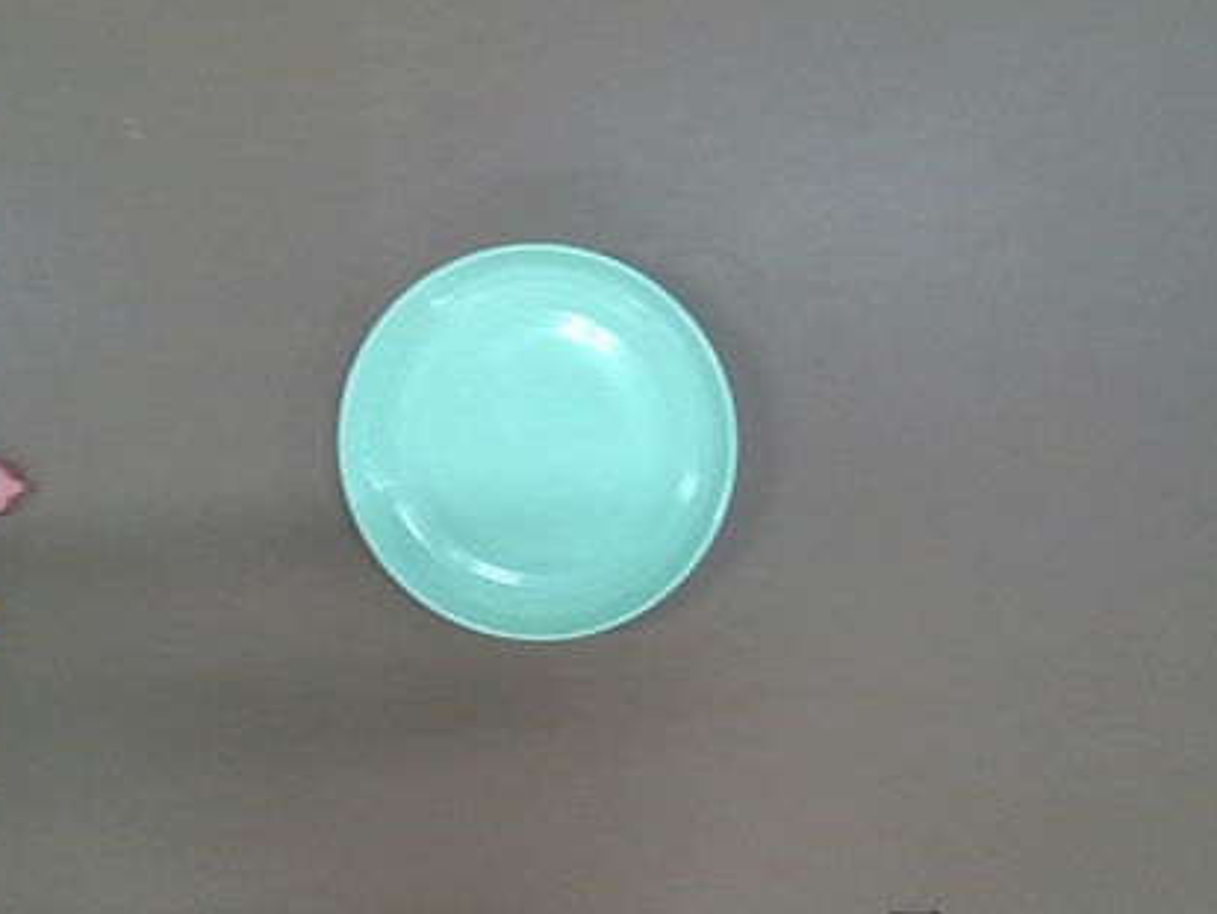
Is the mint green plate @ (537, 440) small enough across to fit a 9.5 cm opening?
nope
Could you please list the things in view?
Green plate, part of a pink object, dark bit at the bottom edge, grey-brown surface
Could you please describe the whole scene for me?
A round, glossy mint green plate sits empty near the middle of a plain grey-brown surface. A small part of a pink object shows at the left edge, and a bit of something dark just peeks in at the bottom edge. The rest of the surface is mostly bare, with soft shadows and a couple of tiny pale marks.
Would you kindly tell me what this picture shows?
It shows an empty, shiny mint green plate on a grey-brown surface, with a bit of something pink at the left edge.
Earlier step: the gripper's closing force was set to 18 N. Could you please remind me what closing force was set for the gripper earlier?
18 N
